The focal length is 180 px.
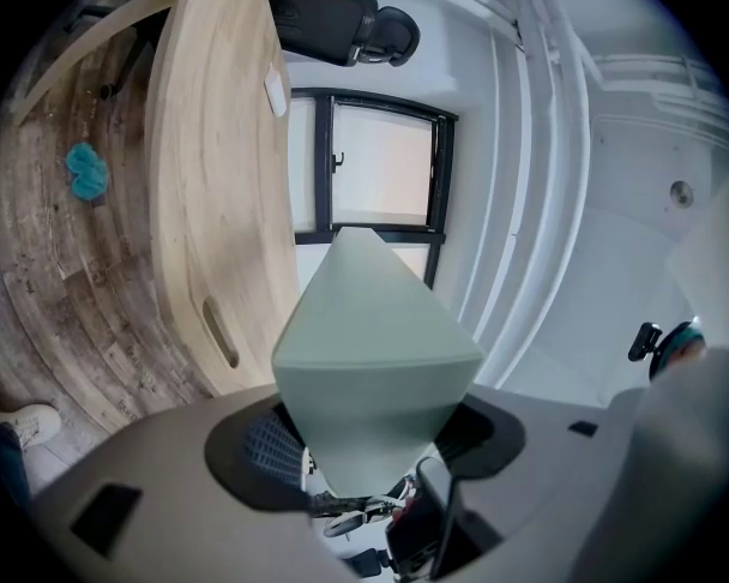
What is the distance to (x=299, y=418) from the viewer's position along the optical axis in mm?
55

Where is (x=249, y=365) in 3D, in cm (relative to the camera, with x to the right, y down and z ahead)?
(-20.2, 13.0, 27.6)

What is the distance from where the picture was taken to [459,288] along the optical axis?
1.205m

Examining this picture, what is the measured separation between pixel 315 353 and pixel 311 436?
0.154 feet

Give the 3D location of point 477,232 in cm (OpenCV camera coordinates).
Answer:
(73.2, -38.5, 103.4)

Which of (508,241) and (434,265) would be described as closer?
(508,241)

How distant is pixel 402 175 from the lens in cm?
104.4

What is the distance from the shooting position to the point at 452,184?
1.077m

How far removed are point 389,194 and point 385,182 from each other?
8.0 cm

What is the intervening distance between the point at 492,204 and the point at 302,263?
129.7cm

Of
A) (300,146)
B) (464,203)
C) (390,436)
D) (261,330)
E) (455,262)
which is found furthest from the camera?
(455,262)

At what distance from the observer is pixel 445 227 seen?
1225 mm

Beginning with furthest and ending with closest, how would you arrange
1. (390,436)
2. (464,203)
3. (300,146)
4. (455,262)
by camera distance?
1. (455,262)
2. (464,203)
3. (300,146)
4. (390,436)

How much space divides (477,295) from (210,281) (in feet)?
4.719

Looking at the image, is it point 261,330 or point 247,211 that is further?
point 261,330

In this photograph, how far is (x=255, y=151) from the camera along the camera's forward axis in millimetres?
298

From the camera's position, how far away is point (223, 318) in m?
0.212

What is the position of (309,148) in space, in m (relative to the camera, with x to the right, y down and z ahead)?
(-0.309, -0.815, 0.850)

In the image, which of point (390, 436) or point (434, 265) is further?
point (434, 265)

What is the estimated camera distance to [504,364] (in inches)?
38.44

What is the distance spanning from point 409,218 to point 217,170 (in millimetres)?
1179

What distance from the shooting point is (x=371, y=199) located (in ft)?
3.553

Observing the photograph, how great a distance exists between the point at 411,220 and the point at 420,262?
0.337 metres
